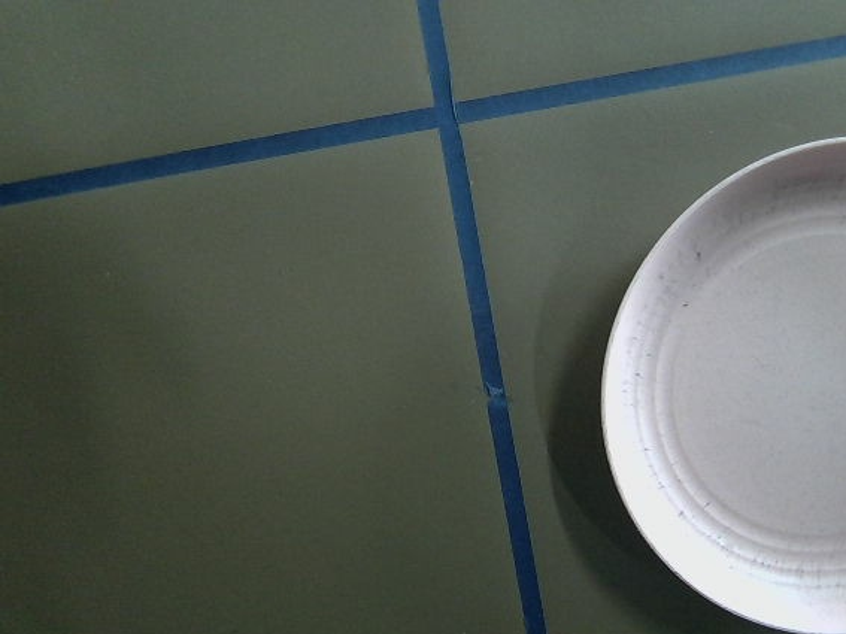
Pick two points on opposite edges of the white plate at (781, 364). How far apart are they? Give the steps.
Actual size ≈ 22.0 cm
Opposite edges: (778, 154), (778, 627)
Size in the image = 627 − 154 = 473 px
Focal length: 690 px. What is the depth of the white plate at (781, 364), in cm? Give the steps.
Depth = focal length × actual size / size in the image = 690 × 22.0 / 473 = 32.1 cm
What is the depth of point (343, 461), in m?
0.346
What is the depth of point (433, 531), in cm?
35.0
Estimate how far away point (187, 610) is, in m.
0.352
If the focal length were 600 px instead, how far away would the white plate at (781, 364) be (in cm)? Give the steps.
Depth = focal length × actual size / size in the image = 600 × 22.0 / 473 = 27.9 cm
